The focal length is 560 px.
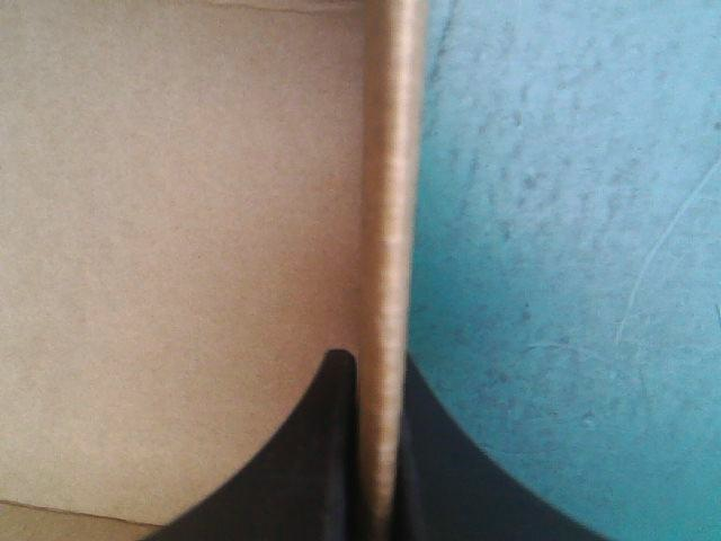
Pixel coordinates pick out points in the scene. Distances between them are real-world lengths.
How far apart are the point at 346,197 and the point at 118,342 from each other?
0.082 metres

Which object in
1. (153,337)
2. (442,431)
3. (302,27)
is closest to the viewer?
(442,431)

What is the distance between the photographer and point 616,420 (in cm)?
16.4

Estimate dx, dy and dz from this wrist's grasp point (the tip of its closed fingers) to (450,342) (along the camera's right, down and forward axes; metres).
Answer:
(0.026, -0.003, 0.044)

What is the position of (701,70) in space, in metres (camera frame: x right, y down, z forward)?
(0.090, -0.046, 0.148)

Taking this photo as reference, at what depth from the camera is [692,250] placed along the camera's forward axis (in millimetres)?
155

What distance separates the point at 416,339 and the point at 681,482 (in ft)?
0.289

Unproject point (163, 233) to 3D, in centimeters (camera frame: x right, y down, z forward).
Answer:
(-5.6, -0.3, 16.1)

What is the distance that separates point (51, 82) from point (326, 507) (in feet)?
0.462

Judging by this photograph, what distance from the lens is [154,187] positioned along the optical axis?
0.517 ft

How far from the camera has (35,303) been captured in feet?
0.555

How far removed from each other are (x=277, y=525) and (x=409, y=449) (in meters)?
0.025

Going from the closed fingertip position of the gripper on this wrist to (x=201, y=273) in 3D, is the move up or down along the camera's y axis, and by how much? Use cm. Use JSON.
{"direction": "up", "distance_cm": 2.4}

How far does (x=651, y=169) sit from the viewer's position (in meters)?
0.153

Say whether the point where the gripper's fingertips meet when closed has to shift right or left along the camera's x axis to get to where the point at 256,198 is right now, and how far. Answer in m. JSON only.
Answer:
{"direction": "left", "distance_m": 0.030}

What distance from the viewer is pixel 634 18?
0.147 metres

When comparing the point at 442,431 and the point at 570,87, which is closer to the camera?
the point at 442,431

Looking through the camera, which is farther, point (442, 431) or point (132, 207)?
point (132, 207)

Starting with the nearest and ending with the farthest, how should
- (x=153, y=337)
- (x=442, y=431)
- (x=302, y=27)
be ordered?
(x=442, y=431) < (x=302, y=27) < (x=153, y=337)

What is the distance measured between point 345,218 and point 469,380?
61 millimetres

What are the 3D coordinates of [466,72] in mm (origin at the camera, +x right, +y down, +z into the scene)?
(30, -47, 154)

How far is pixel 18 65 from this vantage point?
15.4 cm

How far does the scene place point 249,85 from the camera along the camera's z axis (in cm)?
15.0

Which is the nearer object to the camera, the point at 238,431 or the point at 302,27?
the point at 302,27

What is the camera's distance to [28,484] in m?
0.184

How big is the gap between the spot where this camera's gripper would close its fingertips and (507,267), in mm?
62

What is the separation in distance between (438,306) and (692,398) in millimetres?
76
